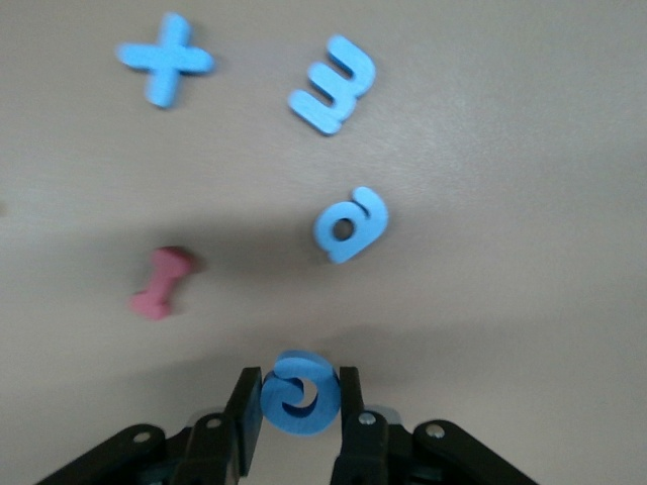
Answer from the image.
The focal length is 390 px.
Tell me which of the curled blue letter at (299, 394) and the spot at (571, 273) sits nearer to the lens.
The curled blue letter at (299, 394)
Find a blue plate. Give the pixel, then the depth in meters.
Not in frame
